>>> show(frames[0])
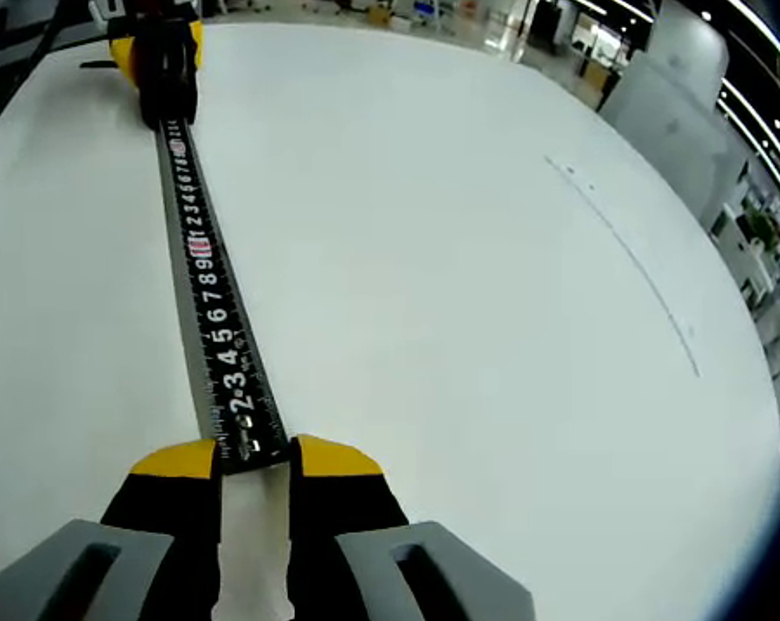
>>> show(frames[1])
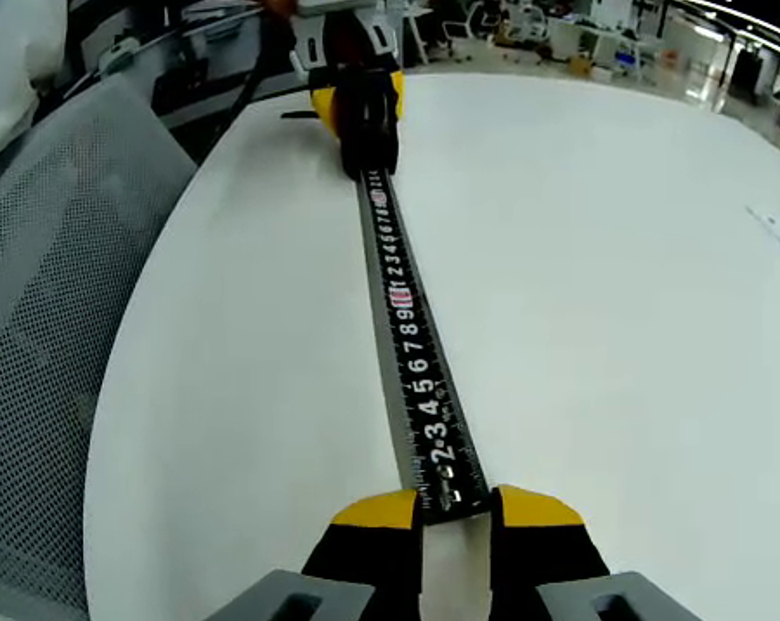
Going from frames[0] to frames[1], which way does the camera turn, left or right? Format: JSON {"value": "left"}
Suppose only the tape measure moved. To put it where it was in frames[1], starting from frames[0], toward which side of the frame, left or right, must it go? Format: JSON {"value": "right"}
